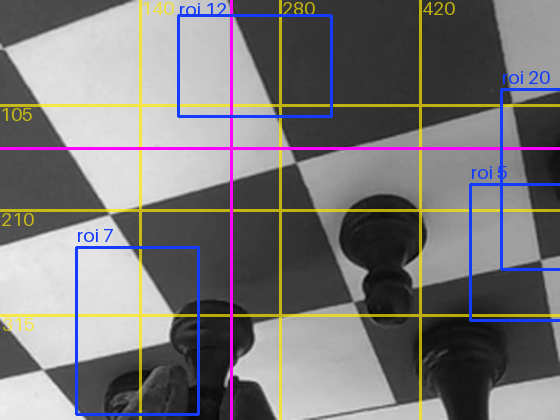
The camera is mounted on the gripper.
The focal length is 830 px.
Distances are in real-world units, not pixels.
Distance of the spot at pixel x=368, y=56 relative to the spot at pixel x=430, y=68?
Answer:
I get 0.010 metres.
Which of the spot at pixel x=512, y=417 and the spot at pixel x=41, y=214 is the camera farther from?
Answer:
The spot at pixel x=512, y=417, it's more distant.
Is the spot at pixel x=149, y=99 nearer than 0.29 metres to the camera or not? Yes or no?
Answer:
Yes
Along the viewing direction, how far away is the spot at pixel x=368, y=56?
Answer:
0.133 metres, roughly.
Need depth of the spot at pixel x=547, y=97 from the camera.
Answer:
0.137 metres, roughly.
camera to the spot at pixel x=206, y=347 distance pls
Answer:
0.147 metres from the camera.
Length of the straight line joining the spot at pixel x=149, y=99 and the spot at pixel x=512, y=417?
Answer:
Approximately 0.116 metres.
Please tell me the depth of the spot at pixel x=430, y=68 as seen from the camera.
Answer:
That's 0.134 metres.
